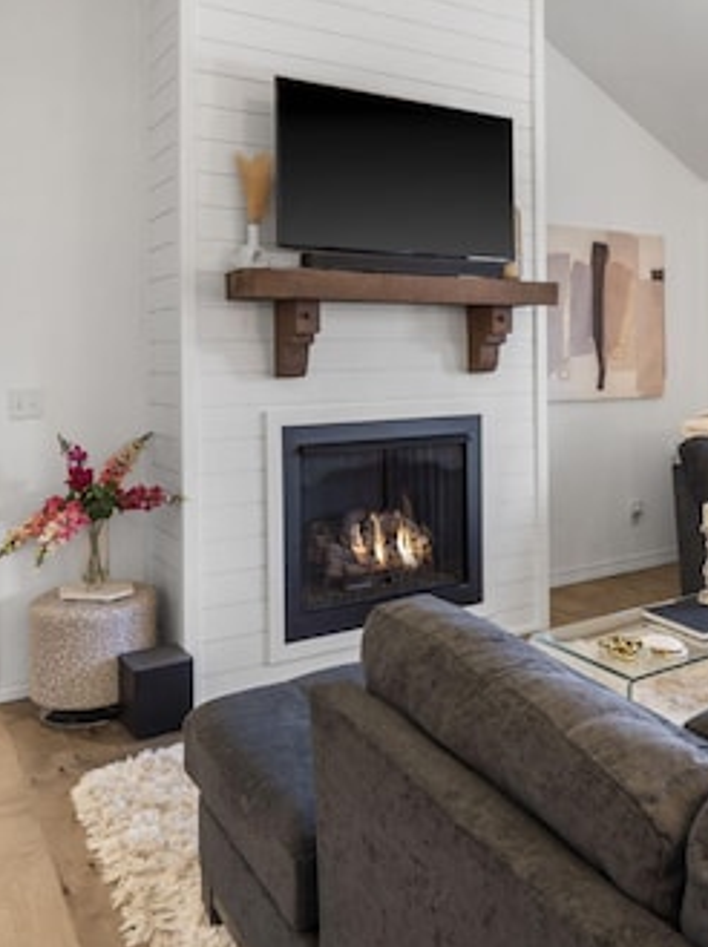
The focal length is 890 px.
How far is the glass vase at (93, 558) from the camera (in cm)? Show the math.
Endpoints: (95, 522), (95, 587)
True size ≈ 23.5 cm
Size in pixels = 587 − 522 = 65 px
Distance from the camera = focal length × true size ÷ size in pixels = 890 × 23.5 ÷ 65 = 321.8 cm
